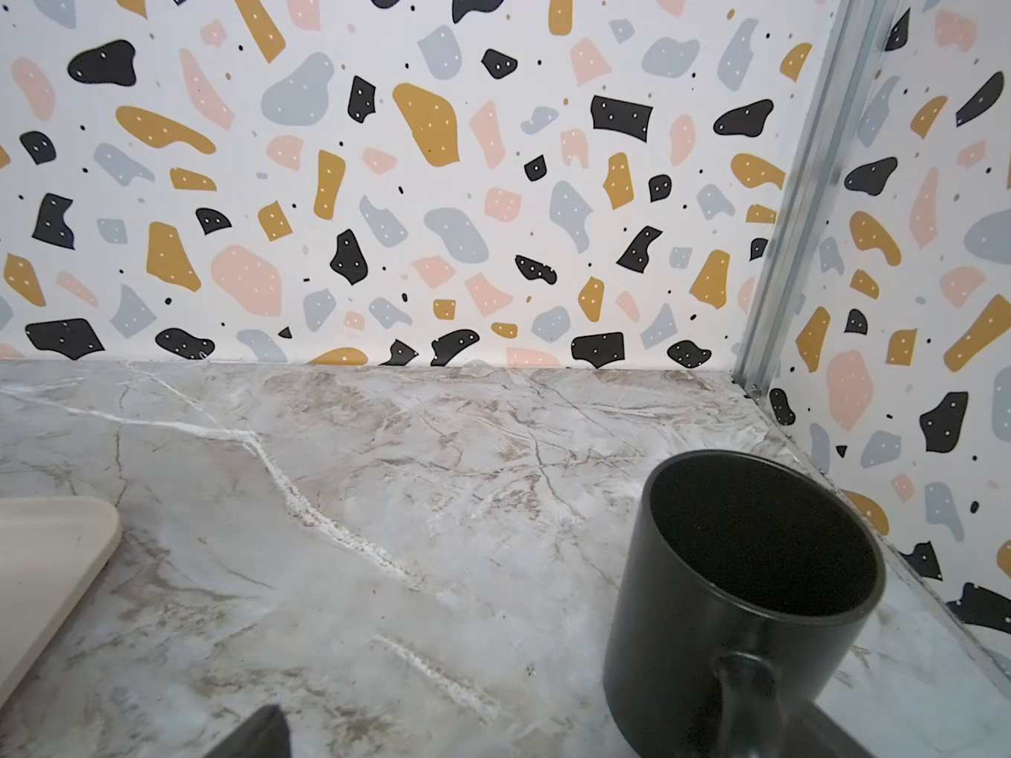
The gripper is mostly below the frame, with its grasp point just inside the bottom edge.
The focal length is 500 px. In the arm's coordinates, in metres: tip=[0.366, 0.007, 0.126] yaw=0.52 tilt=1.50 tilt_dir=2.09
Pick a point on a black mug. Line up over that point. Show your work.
Black mug: at (754, 575)
Spot straight below the gripper: below the image
Offset right in the image ≈ 0.100 m
Offset up in the image ≈ 0.110 m
Image right, in the arm's axes = (cos(yaw), sin(yaw)) = (cos(0.52), sin(0.52)) = (0.868, 0.497)
Image up, in the arm's axes = (-sin(yaw), cos(yaw)) = (-0.497, 0.868)
Move = offset right × image right + offset up × image up = 0.100 × (0.868, 0.497) + 0.110 × (-0.497, 0.868) = (0.032, 0.145) m
Target = tip + move = (0.366, 0.007) + (0.032, 0.145) = (0.398, 0.152) m
Distance to move = √(0.032² + 0.145²) = 0.148 m
Lined up to begin with (within 0.02 m)? 0.148 ≥ 0.02, so no
